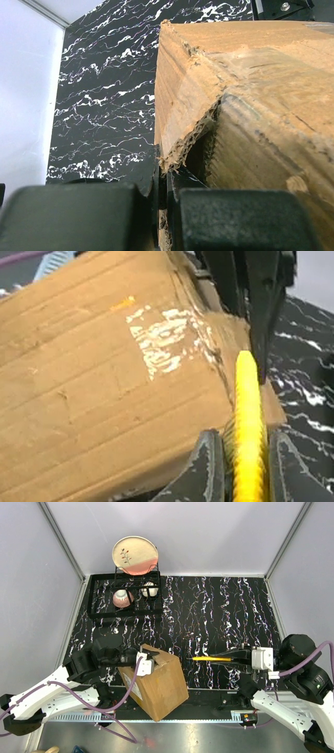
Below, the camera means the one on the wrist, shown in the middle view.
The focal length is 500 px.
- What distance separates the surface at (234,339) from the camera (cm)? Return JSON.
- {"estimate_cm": 33.8}
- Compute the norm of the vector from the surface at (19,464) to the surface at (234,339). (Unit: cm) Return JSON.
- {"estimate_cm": 16.2}
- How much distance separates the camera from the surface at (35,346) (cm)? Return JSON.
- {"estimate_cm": 34.0}
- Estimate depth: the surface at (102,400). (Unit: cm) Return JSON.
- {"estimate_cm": 32.1}
